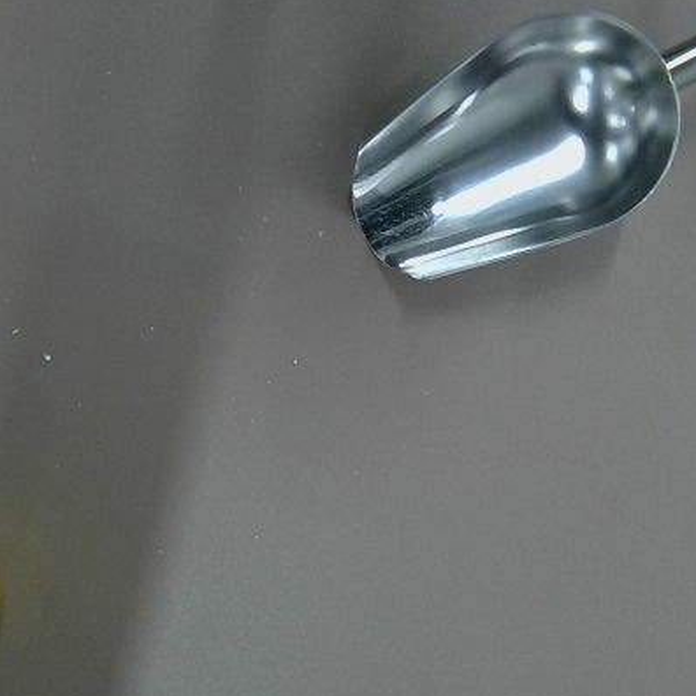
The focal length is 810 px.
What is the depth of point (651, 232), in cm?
39.9
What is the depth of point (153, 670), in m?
0.392
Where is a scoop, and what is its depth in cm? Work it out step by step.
Location: (543, 139)
Edges: (561, 16), (662, 174)
Size in pixels = √((662 − 561)² + (174 − 16)²) = 188 px
Actual size ≈ 8.3 cm
Distance = focal length × actual size ÷ size in pixels = 810 × 8.3 ÷ 188 = 35.8 cm
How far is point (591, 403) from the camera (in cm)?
39.8
